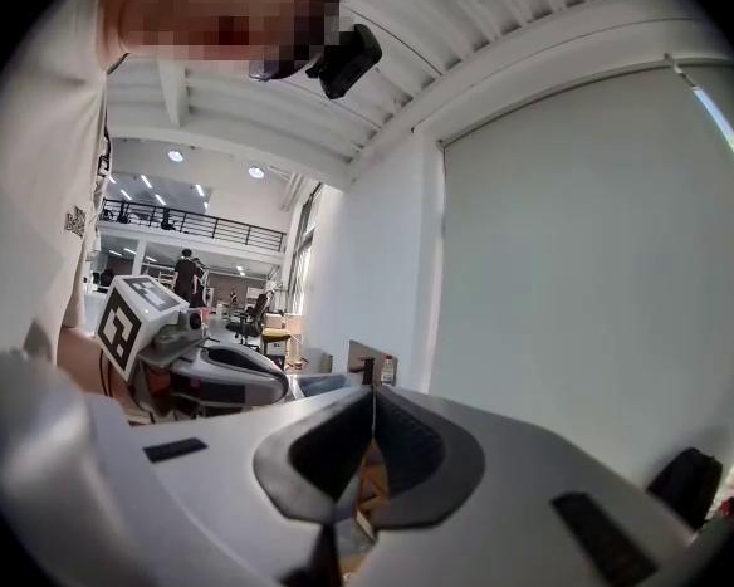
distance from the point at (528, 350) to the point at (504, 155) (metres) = 1.120
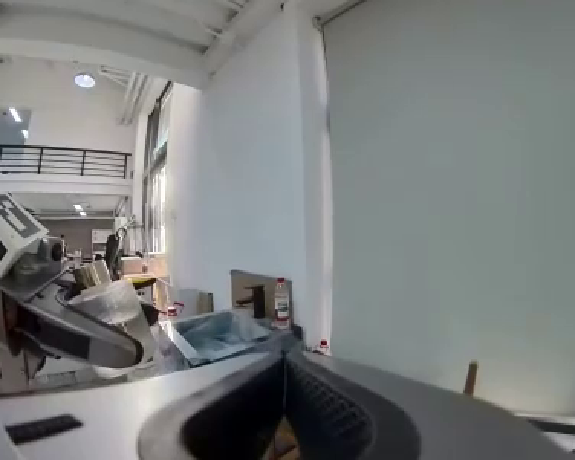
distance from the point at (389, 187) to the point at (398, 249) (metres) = 0.290
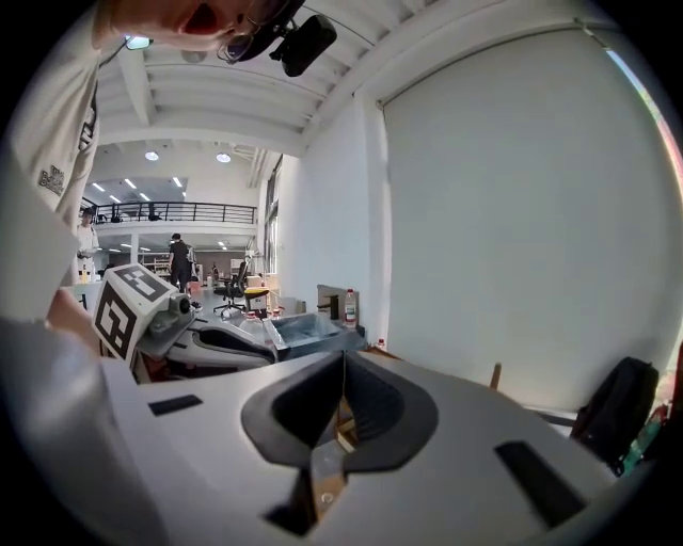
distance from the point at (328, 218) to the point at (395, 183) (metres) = 0.661
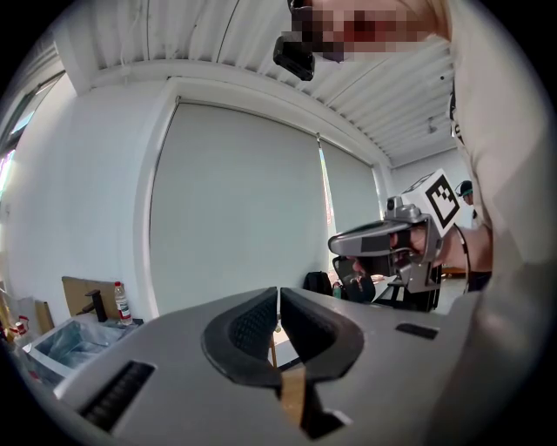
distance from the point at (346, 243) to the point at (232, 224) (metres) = 0.977
